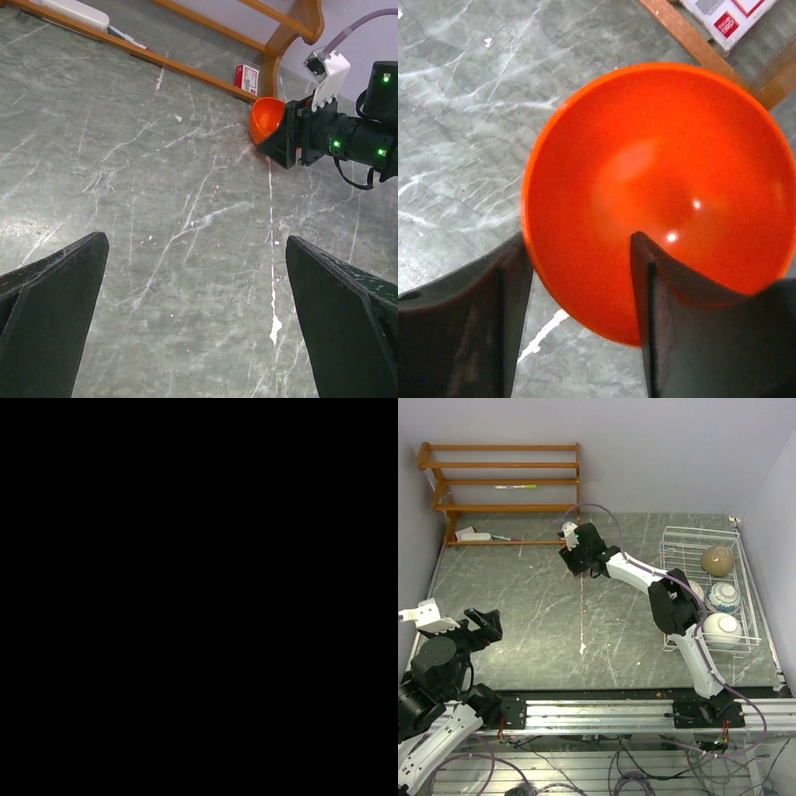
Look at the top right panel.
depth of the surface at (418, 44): 17 centimeters
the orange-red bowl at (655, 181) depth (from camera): 16 centimeters
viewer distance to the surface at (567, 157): 14 centimeters
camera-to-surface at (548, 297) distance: 18 centimeters
